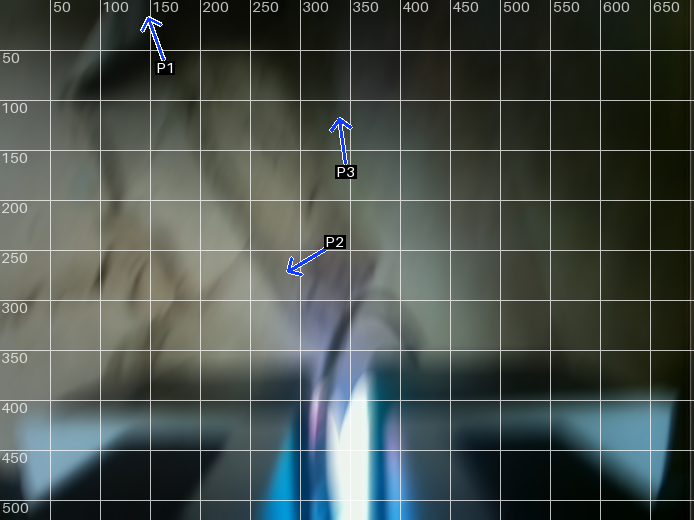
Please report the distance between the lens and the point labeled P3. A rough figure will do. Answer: 8 centimeters.
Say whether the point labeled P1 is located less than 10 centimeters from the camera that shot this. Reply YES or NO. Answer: YES.
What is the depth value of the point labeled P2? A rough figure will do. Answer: 7 centimeters.
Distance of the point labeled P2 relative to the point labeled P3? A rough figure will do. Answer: 4 centimeters.
